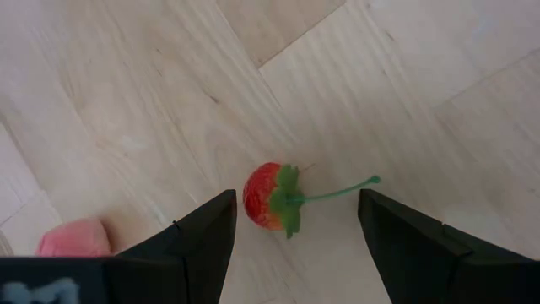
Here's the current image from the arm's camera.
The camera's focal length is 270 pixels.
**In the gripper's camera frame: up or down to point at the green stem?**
up

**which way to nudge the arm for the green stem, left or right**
right

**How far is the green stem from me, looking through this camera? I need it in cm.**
9.9 centimetres

